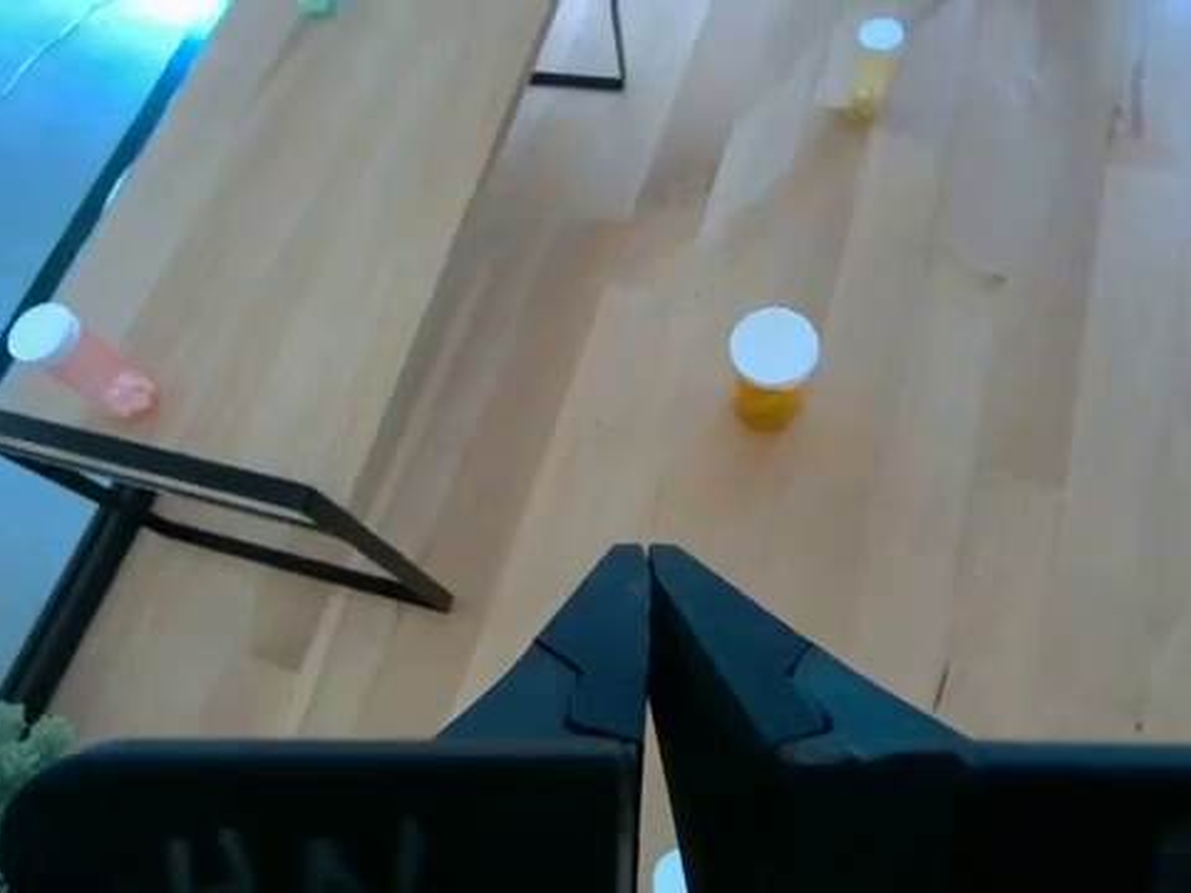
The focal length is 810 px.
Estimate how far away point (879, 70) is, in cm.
50.5
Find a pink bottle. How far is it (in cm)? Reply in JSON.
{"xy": [50, 343], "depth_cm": 31.6}
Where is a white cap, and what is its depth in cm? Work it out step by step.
Position in the image: (772, 343)
Endpoints: (730, 348), (820, 348)
Size in pixels = 820 - 730 = 90 px
Real size: about 4.5 cm
Depth = focal length * real size / size in pixels = 810 * 4.5 / 90 = 40.5 cm
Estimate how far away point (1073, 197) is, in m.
0.492
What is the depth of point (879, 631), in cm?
41.3
